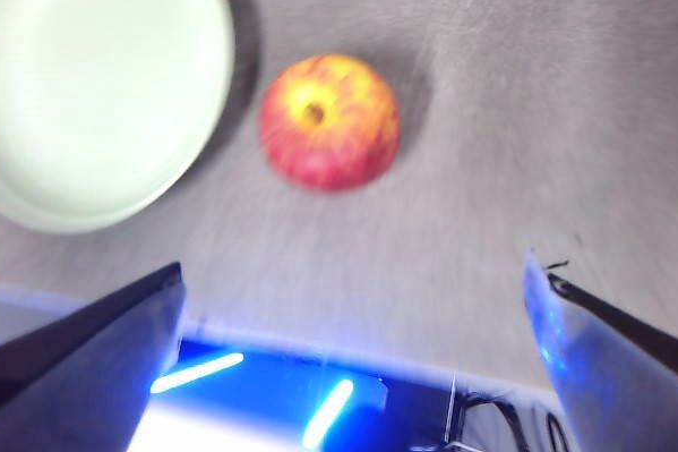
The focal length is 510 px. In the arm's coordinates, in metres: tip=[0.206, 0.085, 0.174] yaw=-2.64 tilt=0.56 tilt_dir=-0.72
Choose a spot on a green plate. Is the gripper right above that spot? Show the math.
Green plate: at (96, 67)
Where the gripper would land: (416, 265)
Gap right in the image ≈ -0.219 m
Gap up in the image ≈ 0.131 m
Image right, in the arm's axes = (cos(yaw), sin(yaw)) = (cos(-2.64), sin(-2.64)) = (-0.877, -0.481)
Image up, in the arm's axes = (-sin(yaw), cos(yaw)) = (0.481, -0.877)
Move = gap right × image right + gap up × image up = -0.219 × (-0.877, -0.481) + 0.131 × (0.481, -0.877) = (0.255, -0.010) m
Goal = tip + move = (0.206, 0.085) + (0.255, -0.010) = (0.461, 0.075) m
Distance to move = √(0.255² + (-0.010)²) = 0.255 m
Lined up (within 0.02 m)? 0.255 ≥ 0.02, so no
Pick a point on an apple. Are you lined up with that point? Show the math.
Apple: at (329, 120)
Where the gripper would land: (416, 265)
Gap right in the image ≈ -0.036 m
Gap up in the image ≈ 0.071 m
Image right, in the arm's axes = (cos(yaw), sin(yaw)) = (cos(-2.64), sin(-2.64)) = (-0.877, -0.481)
Image up, in the arm's axes = (-sin(yaw), cos(yaw)) = (0.481, -0.877)
Move = gap right × image right + gap up × image up = -0.036 × (-0.877, -0.481) + 0.071 × (0.481, -0.877) = (0.066, -0.045) m
Goal = tip + move = (0.206, 0.085) + (0.066, -0.045) = (0.272, 0.040) m
Distance to move = √(0.066² + (-0.045)²) = 0.080 m
Lined up (within 0.02 m)? 0.080 ≥ 0.02, so no
